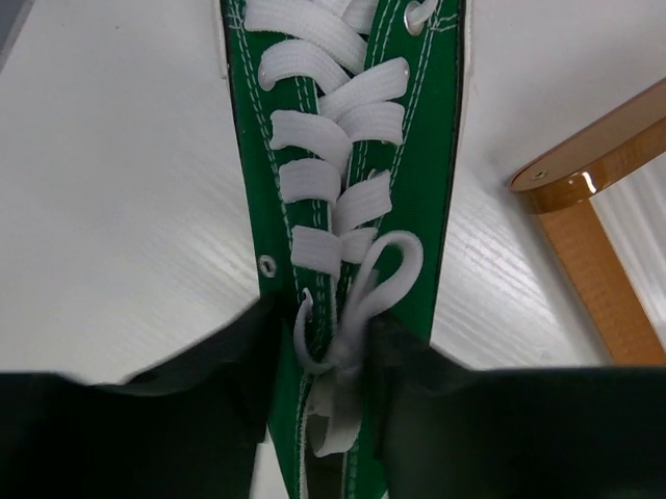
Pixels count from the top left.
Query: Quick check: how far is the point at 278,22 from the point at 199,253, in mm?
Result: Roughly 108 mm.
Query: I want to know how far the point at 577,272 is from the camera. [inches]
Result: Roughly 6.6 in.
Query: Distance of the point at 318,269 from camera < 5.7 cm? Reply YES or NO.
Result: NO.
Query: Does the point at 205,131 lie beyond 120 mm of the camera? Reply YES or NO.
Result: YES.
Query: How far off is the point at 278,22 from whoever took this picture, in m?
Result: Roughly 0.114 m.
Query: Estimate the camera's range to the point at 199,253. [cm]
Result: Roughly 18.7 cm.
